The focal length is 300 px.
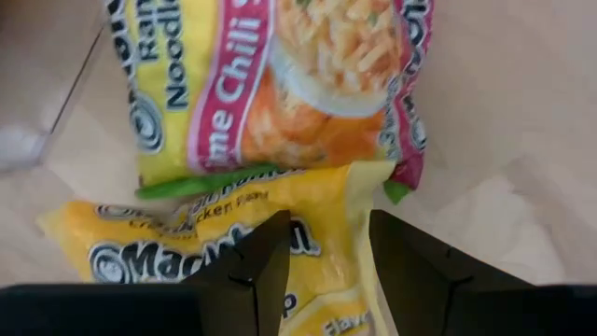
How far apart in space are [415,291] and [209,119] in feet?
0.259

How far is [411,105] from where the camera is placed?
10.2cm

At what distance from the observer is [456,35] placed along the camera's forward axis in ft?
0.374

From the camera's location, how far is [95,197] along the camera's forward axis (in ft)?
0.552

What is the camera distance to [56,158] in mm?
164

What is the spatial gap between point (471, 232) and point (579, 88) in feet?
0.231

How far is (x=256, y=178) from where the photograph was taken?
104 mm

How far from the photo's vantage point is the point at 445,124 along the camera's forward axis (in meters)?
0.125

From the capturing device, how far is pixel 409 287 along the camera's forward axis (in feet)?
0.249

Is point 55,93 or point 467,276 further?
point 55,93

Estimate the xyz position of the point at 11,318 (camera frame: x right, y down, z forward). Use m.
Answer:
(-0.034, 0.018, 0.036)

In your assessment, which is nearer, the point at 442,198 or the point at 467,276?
the point at 467,276

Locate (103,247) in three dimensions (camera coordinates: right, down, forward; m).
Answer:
(-0.076, 0.030, 0.116)

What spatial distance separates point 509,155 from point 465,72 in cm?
4.0

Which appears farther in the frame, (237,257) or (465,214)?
(465,214)

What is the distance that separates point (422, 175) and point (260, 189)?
0.247ft

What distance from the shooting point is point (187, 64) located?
3.81 inches

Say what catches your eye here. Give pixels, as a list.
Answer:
- pink band (229, 82)
